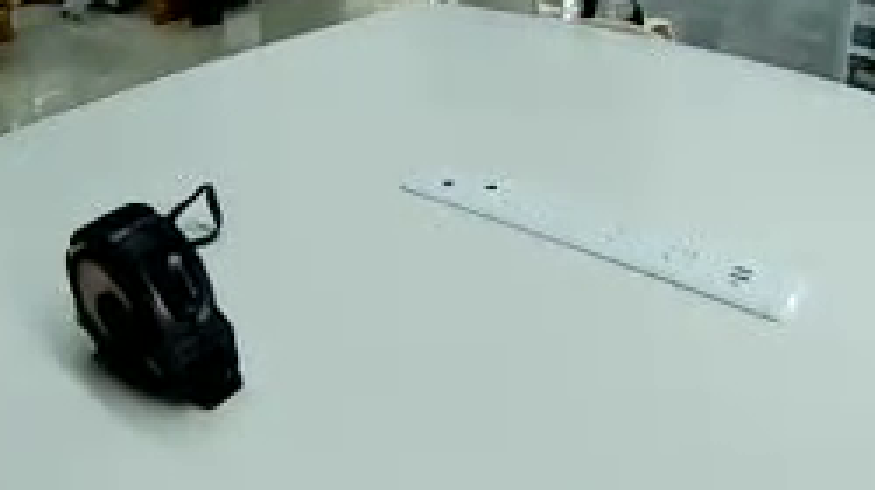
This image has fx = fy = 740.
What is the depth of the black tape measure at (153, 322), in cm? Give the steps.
Physical size ≈ 9.3 cm
Edges: (140, 205), (162, 393)
Apparent size = √((162 - 140)² + (393 - 205)²) = 189 px
Distance = focal length · physical size / apparent size = 740 · 9.3 / 189 = 36.4 cm
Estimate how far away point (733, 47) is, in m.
0.943
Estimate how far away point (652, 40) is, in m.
0.962
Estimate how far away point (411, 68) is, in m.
0.844
